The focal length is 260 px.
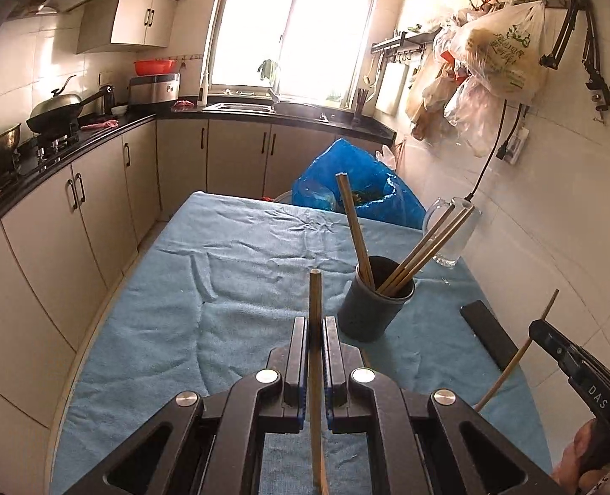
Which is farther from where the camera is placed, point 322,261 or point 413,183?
point 413,183

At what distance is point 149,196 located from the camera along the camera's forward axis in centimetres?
141.9

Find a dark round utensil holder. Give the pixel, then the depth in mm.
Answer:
[375,309], 309 mm

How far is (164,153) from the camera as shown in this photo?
1395mm

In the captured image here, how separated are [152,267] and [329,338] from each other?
389mm

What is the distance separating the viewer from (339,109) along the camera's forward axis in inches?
70.06

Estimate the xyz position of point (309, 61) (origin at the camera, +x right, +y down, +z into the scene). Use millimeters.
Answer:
(17, -1426, 1630)

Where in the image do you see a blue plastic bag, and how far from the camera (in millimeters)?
(360,185), 899 millimeters

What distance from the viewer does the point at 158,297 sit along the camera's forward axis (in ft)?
1.117

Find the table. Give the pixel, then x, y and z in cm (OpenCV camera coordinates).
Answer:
(148,313), at (-22.4, 9.1, 31.4)

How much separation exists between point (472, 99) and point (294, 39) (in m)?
1.591

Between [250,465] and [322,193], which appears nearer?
[250,465]

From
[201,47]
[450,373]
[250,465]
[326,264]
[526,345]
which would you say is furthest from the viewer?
[201,47]

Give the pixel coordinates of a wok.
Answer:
[57, 111]

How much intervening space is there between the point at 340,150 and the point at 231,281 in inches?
23.60

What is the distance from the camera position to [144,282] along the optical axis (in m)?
0.355

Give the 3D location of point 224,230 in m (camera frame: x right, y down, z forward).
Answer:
(-0.161, -0.034, 0.505)

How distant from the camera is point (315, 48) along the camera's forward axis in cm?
156.2

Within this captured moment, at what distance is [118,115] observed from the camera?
1.146 meters

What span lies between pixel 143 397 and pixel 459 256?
2.224ft

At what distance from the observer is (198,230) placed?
0.489 meters
